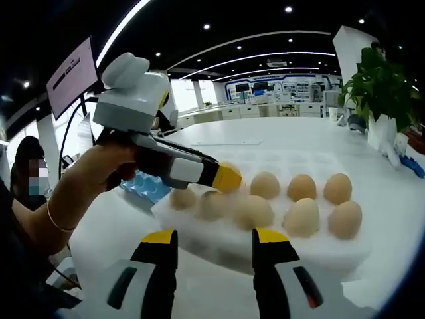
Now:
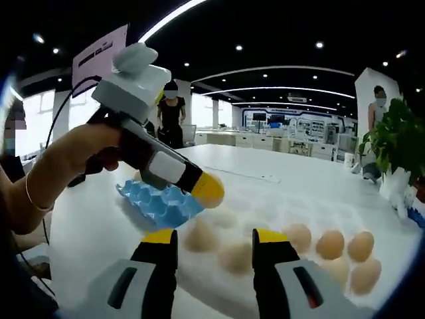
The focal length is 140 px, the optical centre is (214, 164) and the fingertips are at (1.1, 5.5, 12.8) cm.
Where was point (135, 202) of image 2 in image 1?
[142, 193]
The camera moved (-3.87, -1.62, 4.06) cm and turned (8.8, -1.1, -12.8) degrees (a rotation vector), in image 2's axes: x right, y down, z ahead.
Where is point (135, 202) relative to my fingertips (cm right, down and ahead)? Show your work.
Match in image 1: (142, 193)
Lens distortion: too large to triangulate
Depth by eye: about 22.1 cm
Right of the camera: about -14.6 cm
Down from the camera: about 6.9 cm
Offset = (right, down, depth) - fingertips = (-14.6, 6.9, 22.1) - (1.1, 5.5, 12.8) = (-15.7, 1.4, 9.3) cm
Is that point where the fingertips would close? no
